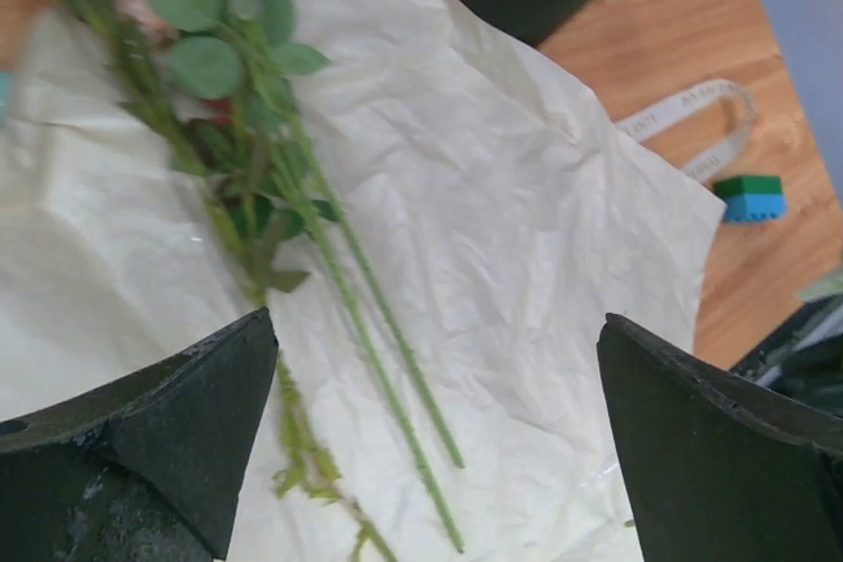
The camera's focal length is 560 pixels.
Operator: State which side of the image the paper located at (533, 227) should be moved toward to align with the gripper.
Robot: left
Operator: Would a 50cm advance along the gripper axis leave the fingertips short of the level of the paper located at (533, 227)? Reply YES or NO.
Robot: NO.
